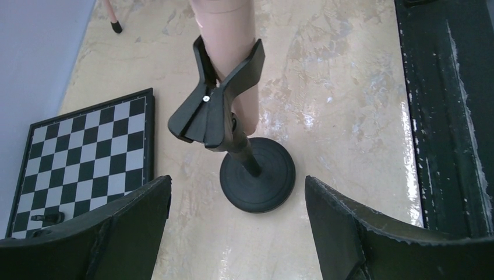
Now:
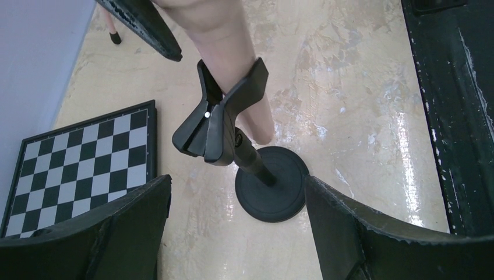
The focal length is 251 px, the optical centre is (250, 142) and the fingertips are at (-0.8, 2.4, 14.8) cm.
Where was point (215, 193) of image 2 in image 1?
[207, 177]
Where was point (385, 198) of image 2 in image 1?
[365, 184]
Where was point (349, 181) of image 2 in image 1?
[331, 168]
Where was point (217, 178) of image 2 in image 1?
[210, 162]
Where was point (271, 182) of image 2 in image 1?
[256, 173]
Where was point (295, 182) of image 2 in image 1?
[281, 172]
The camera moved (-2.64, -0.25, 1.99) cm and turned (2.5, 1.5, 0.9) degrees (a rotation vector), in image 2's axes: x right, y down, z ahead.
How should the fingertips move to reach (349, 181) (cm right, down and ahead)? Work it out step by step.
Same point in image 1: (331, 168)
Lens distortion: small
With the camera's turn undone = (331, 168) rotated by (-2.5, -1.5, -0.9) degrees = (325, 178)
Disparity in x = 325 - 349 = -24 px
Pixels from centre = 325 - 250 = 75 px
Depth = (focal length * move right - pixels from centre * move ahead) / disparity = (251 * (-2.64) - 75 * 1.99) / (-24) = (-662.64 - 149.25) / (-24) = -811.89 / (-24) = 33.8 cm
Right of the camera = (x - centre x) * depth / focal length = (349 - 250) * 33.8 / 251 = 13.3 cm
Down from the camera = (y - centre y) * depth / focal length = (181 - 142) * 33.8 / 251 = 5.3 cm
Offset = (right, down, depth) - fingertips = (13.3, 5.3, 33.8) - (-0.8, 2.4, 14.8) = (14.1, 2.9, 19.0) cm
Between the fingers? no
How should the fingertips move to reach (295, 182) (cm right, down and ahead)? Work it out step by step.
Same point in image 1: (281, 172)
Lens distortion: small
With the camera's turn undone = (281, 172) rotated by (-2.5, -1.5, -0.9) degrees = (275, 183)
Disparity in x = 275 - 295 = -20 px
Pixels from centre = 275 - 250 = 25 px
Depth = (focal length * move right - pixels from centre * move ahead) / disparity = (251 * (-2.64) - 25 * 1.99) / (-20) = (-662.64 - 49.75) / (-20) = -712.39 / (-20) = 35.6 cm
Right of the camera = (x - centre x) * depth / focal length = (295 - 250) * 35.6 / 251 = 6.4 cm
Down from the camera = (y - centre y) * depth / focal length = (182 - 142) * 35.6 / 251 = 5.7 cm
Offset = (right, down, depth) - fingertips = (6.4, 5.7, 35.6) - (-0.8, 2.4, 14.8) = (7.2, 3.3, 20.8) cm
Between the fingers? no
